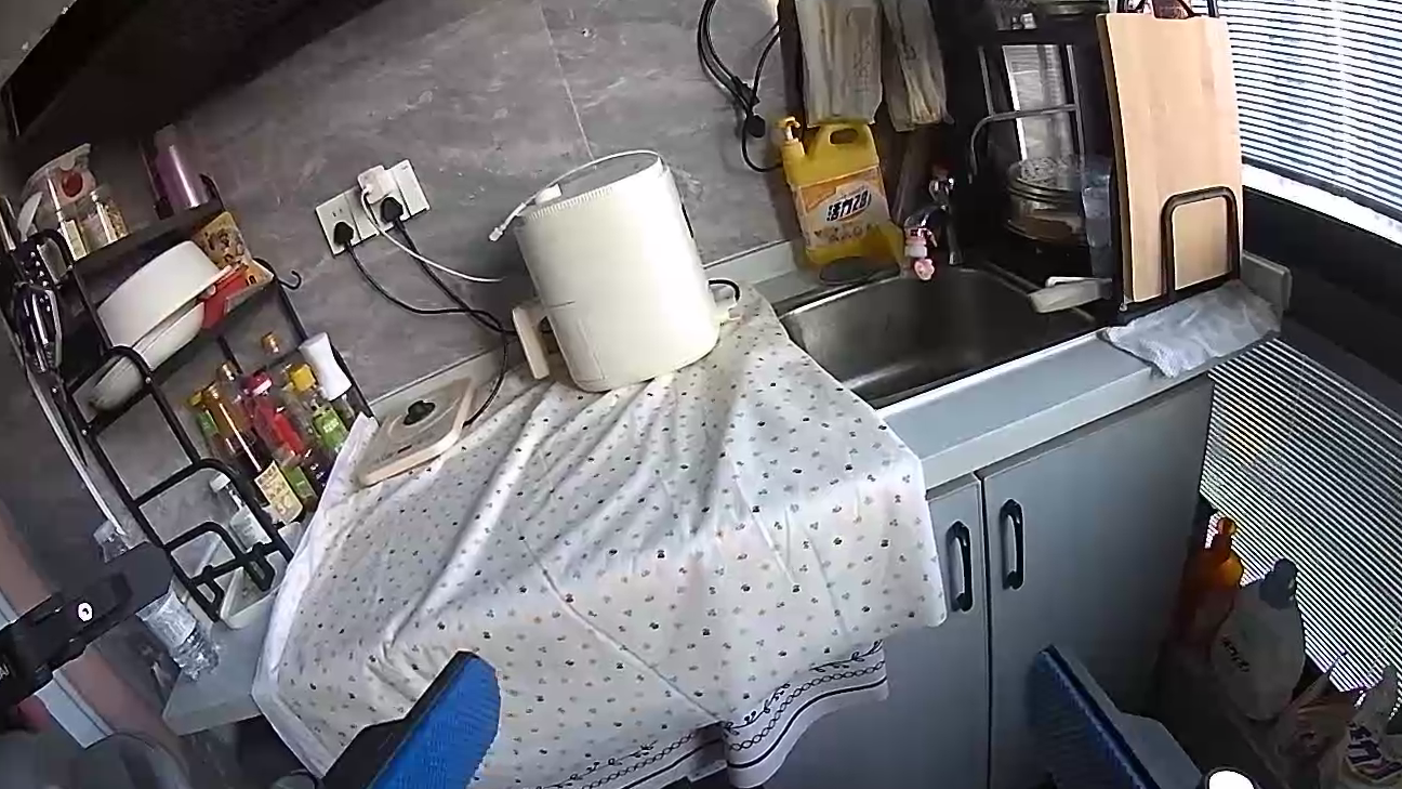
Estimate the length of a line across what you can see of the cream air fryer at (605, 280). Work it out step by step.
Physical size ≈ 20.6 cm
Endpoints: (545, 313), (692, 234)
Apparent size = √((692 - 545)² + (313 - 234)²) = 167 px
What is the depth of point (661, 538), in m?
0.568
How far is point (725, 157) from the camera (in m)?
0.949
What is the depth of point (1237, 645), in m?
0.750
